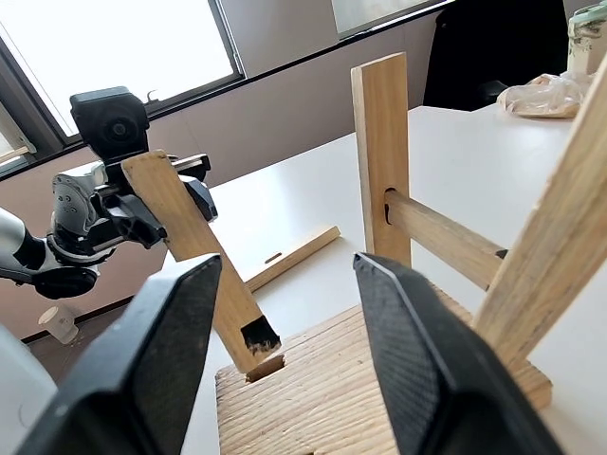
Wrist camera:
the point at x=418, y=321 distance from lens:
62 mm
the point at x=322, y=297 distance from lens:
353 mm
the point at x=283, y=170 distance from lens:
781 mm
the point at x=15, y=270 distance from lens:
332 mm
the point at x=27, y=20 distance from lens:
1050 mm
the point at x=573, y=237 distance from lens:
102 mm
